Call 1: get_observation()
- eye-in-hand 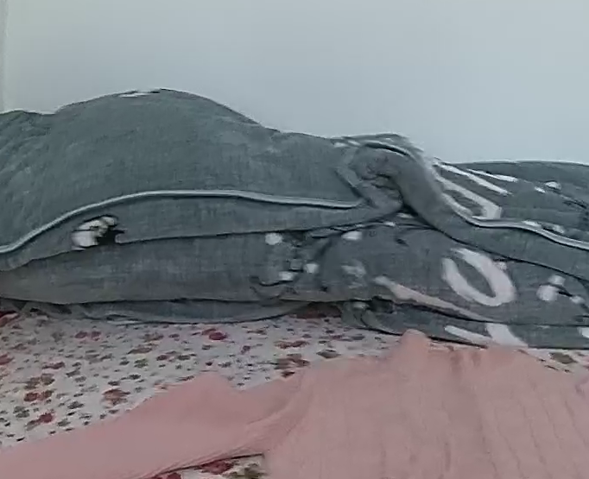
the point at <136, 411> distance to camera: 20 inches
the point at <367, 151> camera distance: 29 inches
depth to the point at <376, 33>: 37 inches
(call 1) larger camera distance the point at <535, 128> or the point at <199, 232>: the point at <535, 128>
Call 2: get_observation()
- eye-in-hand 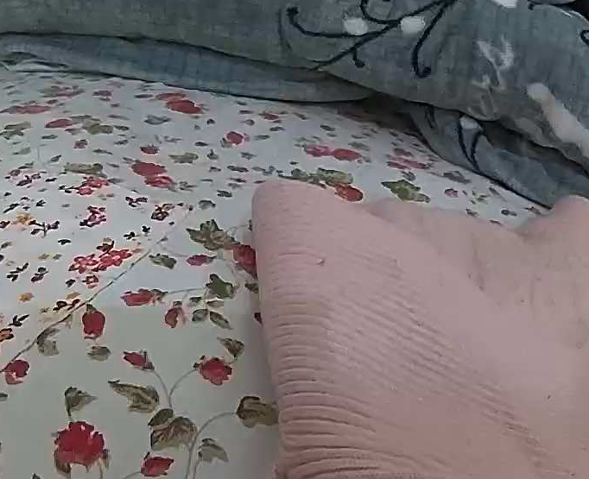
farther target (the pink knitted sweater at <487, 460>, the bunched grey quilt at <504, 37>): the bunched grey quilt
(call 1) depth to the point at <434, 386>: 21 inches
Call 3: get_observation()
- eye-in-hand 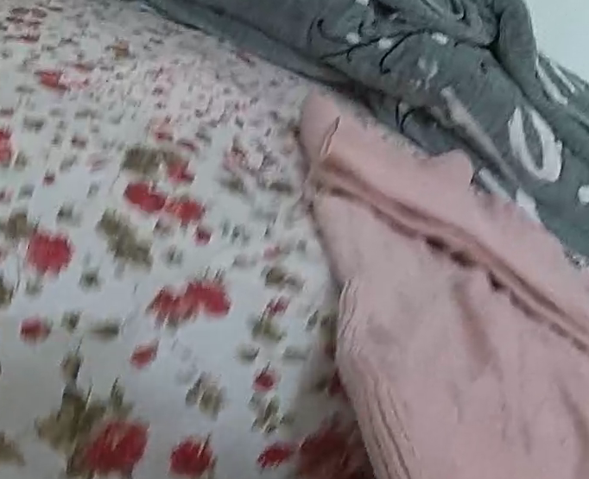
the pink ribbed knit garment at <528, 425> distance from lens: 9 inches
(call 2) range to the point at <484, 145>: 14 inches
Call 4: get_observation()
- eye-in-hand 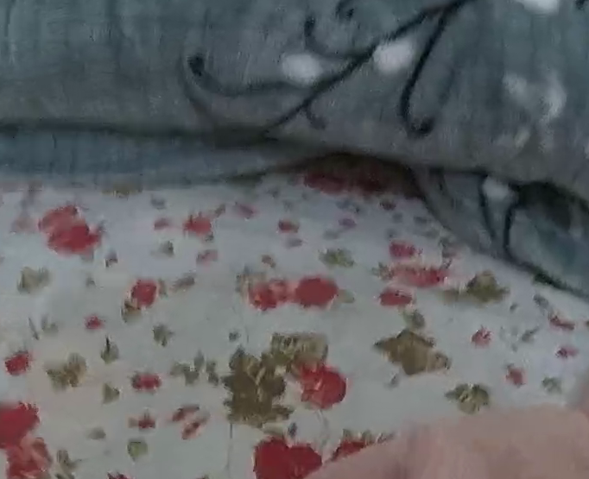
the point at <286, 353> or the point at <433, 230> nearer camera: the point at <286, 353>
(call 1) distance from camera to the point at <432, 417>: 19 inches
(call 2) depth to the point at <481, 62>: 13 inches
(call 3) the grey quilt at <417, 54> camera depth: 23 inches
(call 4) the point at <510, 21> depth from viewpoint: 7 inches
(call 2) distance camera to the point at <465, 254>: 9 inches
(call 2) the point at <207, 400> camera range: 6 inches
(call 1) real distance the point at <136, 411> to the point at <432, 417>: 12 inches
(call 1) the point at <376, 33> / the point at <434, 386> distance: 27 inches
